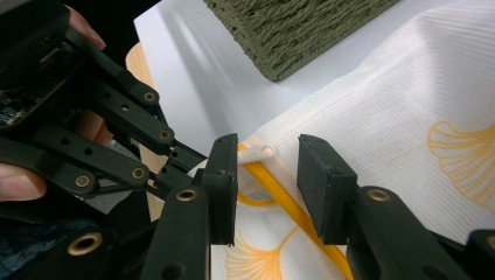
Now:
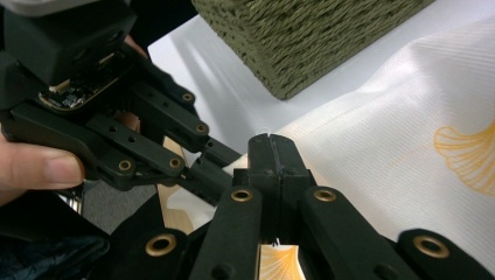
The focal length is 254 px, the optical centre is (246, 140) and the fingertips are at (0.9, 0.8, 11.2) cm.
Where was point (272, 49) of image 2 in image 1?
[261, 24]
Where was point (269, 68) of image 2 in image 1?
[257, 46]
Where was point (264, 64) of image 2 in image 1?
[251, 42]
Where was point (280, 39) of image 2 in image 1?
[270, 12]
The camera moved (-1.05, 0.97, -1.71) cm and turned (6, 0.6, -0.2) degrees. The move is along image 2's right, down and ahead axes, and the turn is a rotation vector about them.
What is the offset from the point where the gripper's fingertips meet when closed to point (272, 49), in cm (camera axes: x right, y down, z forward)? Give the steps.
Same point in image 1: (261, 24)
Lens distortion: small
With the camera's turn undone = (261, 24) rotated by (-6, -0.6, 0.2) degrees = (258, 55)
Parallax in x = 258 - 272 = -14 px
Pixels from centre = 258 - 246 = 12 px
Depth = (focal length × move right - pixels from centre × move ahead) / parallax = (254 × (-1.05) - 12 × (-1.71)) / (-14) = (-266.7 - (-20.52)) / (-14) = -246.18 / (-14) = 17.6 cm
Right of the camera = (x - centre x) × depth / focal length = (272 - 246) × 17.6 / 254 = 1.8 cm
Down from the camera = (y - centre y) × depth / focal length = (49 - 140) × 17.6 / 254 = -6.3 cm
From the fingertips = (right, down, depth) - fingertips = (1.8, -6.3, 17.6) - (0.9, 0.8, 11.2) = (0.9, -7.1, 6.4) cm
Between the fingers? no
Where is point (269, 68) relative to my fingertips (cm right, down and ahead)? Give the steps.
Same point in image 1: (257, 46)
Lens distortion: small
With the camera's turn undone = (257, 46) rotated by (-6, -0.6, 0.2) degrees = (254, 75)
Parallax in x = 254 - 269 = -15 px
Pixels from centre = 254 - 246 = 8 px
Depth = (focal length × move right - pixels from centre × move ahead) / parallax = (254 × (-1.05) - 8 × (-1.71)) / (-15) = (-266.7 - (-13.68)) / (-15) = -253.02 / (-15) = 16.9 cm
Right of the camera = (x - centre x) × depth / focal length = (269 - 246) × 16.9 / 254 = 1.5 cm
Down from the camera = (y - centre y) × depth / focal length = (68 - 140) × 16.9 / 254 = -4.8 cm
From the fingertips = (right, down, depth) - fingertips = (1.5, -4.8, 16.9) - (0.9, 0.8, 11.2) = (0.6, -5.6, 5.7) cm
Between the fingers? no
